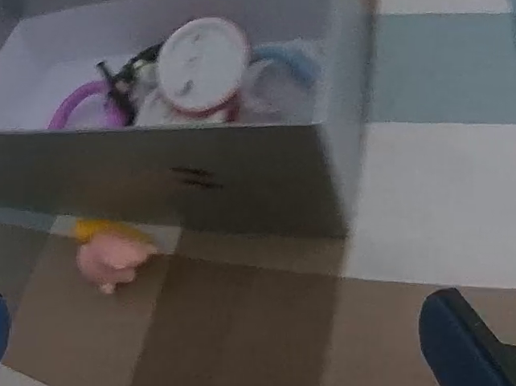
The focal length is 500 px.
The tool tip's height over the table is 36 millimeters.
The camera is 155 millimeters above the table.
